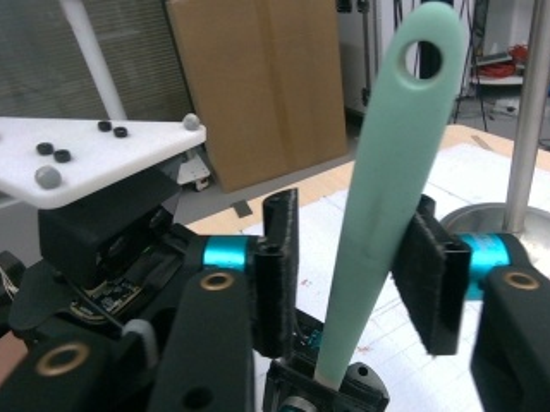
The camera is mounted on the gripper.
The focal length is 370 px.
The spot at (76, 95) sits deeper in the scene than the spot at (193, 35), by 0.61 metres.
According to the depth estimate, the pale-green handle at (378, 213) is 0.09 metres from the camera.
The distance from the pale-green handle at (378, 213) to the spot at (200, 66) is 1.64 metres.
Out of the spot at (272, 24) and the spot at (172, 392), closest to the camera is the spot at (172, 392).
